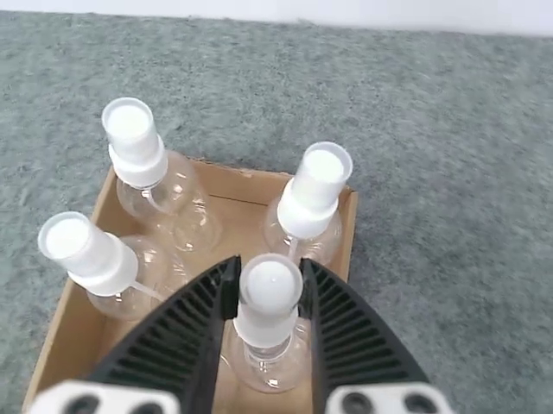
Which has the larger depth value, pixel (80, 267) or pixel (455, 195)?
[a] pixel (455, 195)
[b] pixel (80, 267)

[a] pixel (455, 195)

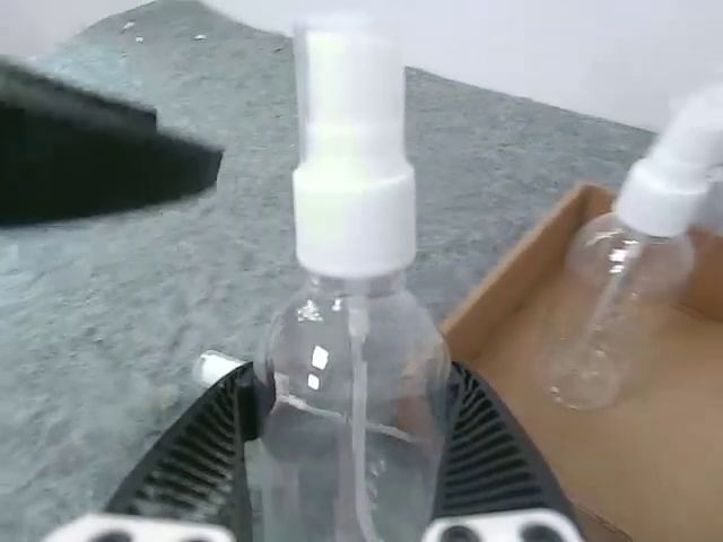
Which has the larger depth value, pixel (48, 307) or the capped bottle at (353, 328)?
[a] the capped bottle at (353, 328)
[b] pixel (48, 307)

[b] pixel (48, 307)

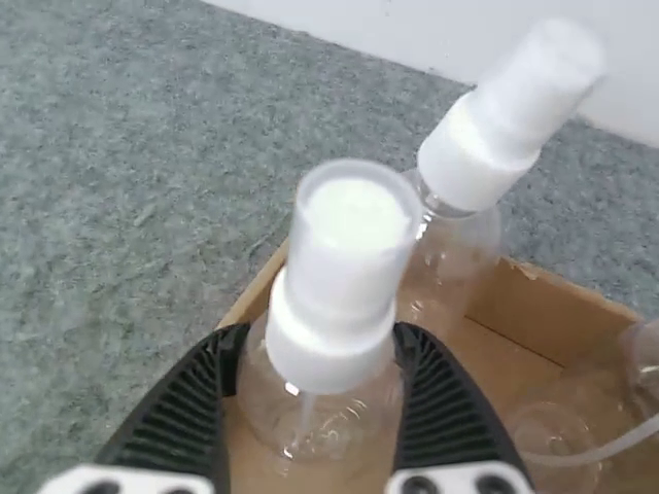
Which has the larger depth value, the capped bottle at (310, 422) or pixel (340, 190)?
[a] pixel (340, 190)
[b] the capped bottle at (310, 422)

[b] the capped bottle at (310, 422)

